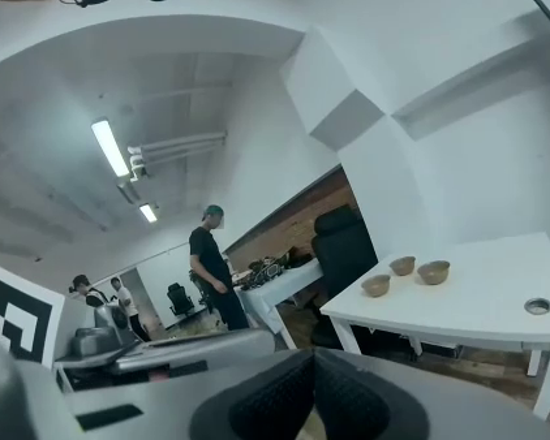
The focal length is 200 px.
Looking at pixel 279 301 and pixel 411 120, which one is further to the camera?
pixel 279 301

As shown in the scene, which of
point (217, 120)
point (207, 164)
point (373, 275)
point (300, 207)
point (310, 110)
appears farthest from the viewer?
point (207, 164)

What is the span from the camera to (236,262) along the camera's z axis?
5217 mm

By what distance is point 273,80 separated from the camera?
5.348ft

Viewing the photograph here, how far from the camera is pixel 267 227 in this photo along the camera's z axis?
2.875 m

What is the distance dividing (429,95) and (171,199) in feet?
16.598

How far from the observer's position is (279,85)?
62.04 inches

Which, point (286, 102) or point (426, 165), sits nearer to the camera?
point (426, 165)

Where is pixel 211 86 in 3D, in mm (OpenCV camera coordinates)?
(-770, -1555, 2142)

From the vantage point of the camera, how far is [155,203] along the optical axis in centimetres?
431.2

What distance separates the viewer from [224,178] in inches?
132.96

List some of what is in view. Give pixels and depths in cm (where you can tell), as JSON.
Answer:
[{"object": "black office chair", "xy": [342, 247], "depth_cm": 137.8}, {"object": "white table", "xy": [506, 294]}]

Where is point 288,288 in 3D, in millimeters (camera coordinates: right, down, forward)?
(102, 558, 1544)

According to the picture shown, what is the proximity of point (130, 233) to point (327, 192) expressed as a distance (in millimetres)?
5368

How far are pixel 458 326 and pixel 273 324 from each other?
1.349m

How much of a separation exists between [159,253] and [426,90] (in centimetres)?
588.2

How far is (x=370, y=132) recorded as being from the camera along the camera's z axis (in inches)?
37.55

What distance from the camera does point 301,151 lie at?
1.583 metres
